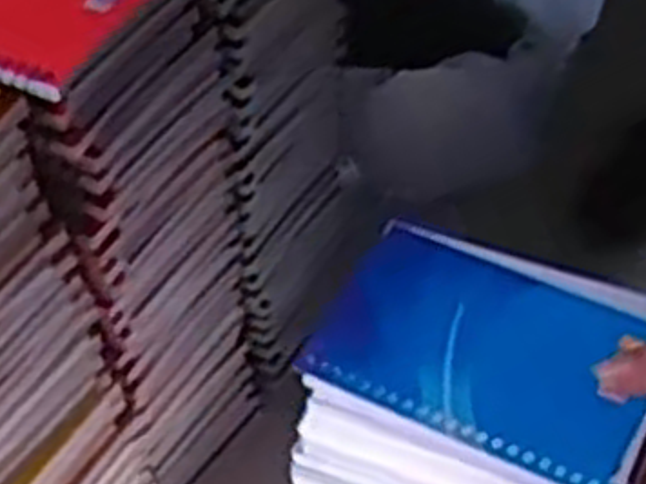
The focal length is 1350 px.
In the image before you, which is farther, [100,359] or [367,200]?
[367,200]

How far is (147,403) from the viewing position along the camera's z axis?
2.037 feet

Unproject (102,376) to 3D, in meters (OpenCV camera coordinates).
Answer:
(-0.093, 0.056, 0.579)

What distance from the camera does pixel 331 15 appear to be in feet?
2.090

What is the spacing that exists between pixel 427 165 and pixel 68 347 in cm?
31.1

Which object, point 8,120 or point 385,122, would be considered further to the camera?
point 385,122

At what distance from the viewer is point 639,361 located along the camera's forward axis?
49.6 centimetres

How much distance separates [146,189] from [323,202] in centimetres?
17.2

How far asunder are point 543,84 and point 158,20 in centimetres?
30.5

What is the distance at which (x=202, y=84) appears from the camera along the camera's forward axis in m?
0.568

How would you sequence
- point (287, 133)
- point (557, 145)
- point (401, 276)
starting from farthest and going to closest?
point (557, 145) > point (287, 133) > point (401, 276)

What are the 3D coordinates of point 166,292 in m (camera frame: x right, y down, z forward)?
(-0.070, 0.022, 0.609)

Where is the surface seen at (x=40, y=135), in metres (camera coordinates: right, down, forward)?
(-0.105, -0.040, 0.507)

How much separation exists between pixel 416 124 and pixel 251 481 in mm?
242

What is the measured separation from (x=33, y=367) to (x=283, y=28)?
185 mm

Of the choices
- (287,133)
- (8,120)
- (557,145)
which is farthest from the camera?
(557,145)

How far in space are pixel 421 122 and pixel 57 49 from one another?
32.2cm

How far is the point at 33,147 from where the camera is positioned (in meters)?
0.508

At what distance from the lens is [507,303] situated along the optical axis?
21.05 inches

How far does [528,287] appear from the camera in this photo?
538mm

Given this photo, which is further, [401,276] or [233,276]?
[233,276]

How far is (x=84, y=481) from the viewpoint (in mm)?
590

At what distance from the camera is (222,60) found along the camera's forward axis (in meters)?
0.574
